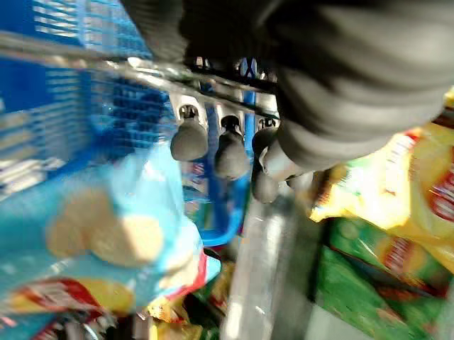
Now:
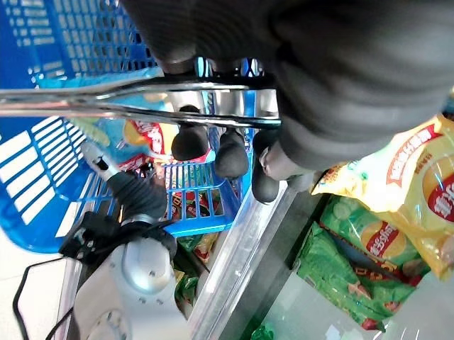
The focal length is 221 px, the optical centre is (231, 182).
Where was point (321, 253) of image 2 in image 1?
[340, 280]
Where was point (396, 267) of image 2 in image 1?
[422, 281]
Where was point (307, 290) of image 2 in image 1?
[335, 323]
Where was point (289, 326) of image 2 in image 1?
out of view
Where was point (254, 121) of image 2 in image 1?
moved
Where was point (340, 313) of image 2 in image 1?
out of view
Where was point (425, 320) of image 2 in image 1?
out of view
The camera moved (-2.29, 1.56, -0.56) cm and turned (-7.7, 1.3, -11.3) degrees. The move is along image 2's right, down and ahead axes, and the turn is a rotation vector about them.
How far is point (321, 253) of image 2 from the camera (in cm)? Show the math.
In image 1: (340, 280)
Lens distortion: small
Without the rotation = (340, 280) rotated by (7.7, -1.3, 11.3) degrees = (311, 263)
Disparity in x = 311 - 321 = -10 px
Pixels from centre = 311 - 231 = 80 px
Depth = (focal length * move right - pixels from centre * move ahead) / disparity = (221 * (-2.29) - 80 * (-0.56)) / (-10) = (-506.09 - (-44.8)) / (-10) = -461.29 / (-10) = 46.1 cm
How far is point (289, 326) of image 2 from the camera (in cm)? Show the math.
In image 1: out of view, so can't triangulate
Depth ~ 54.5 cm
